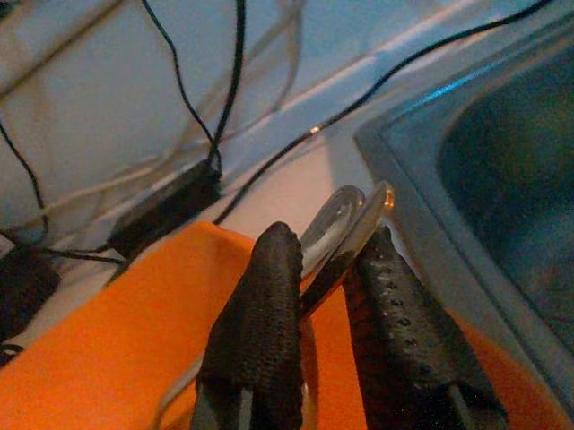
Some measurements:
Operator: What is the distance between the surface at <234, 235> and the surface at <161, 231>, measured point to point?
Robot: 9.2 inches
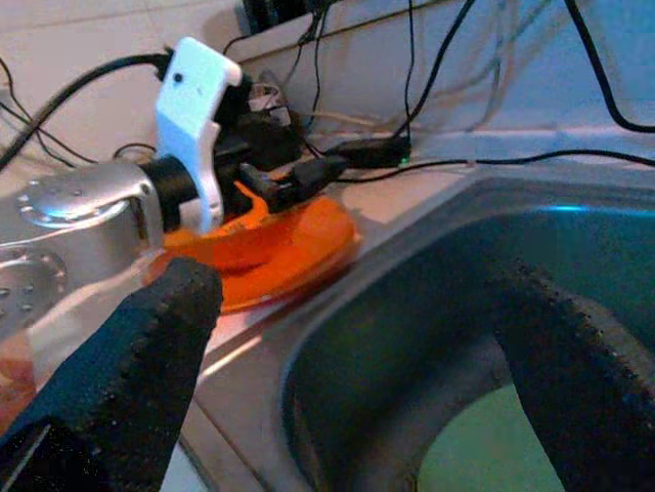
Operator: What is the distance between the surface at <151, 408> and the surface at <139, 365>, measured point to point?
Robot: 0.4 inches
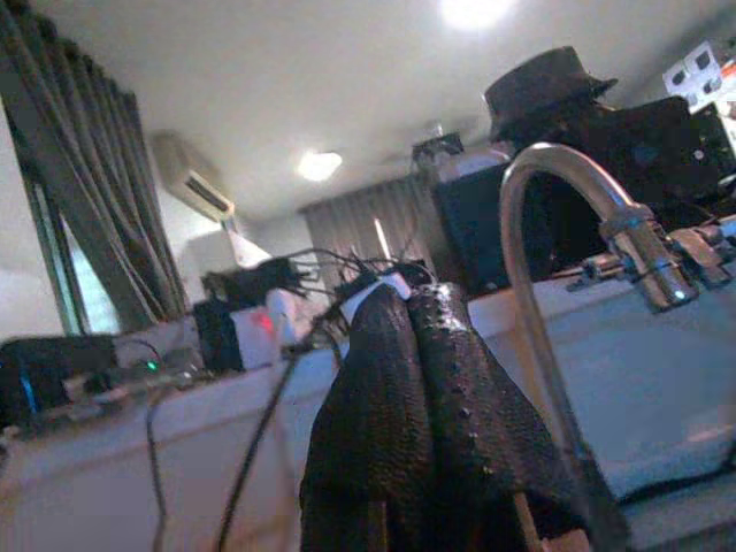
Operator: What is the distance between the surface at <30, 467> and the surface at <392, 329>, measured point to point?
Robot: 20.1 inches
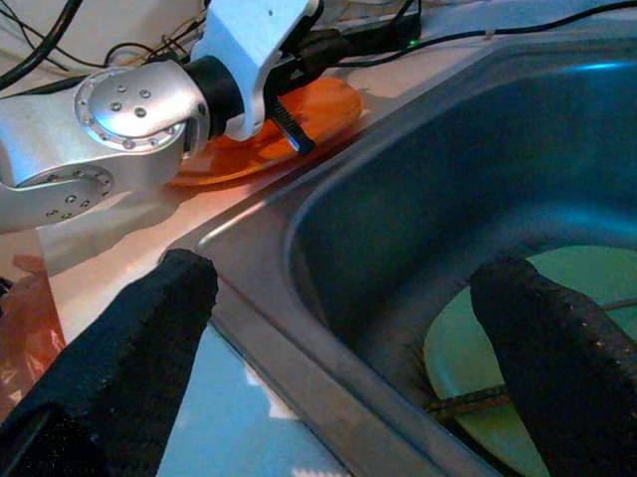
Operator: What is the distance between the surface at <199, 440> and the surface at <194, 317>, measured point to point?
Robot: 3.5 inches
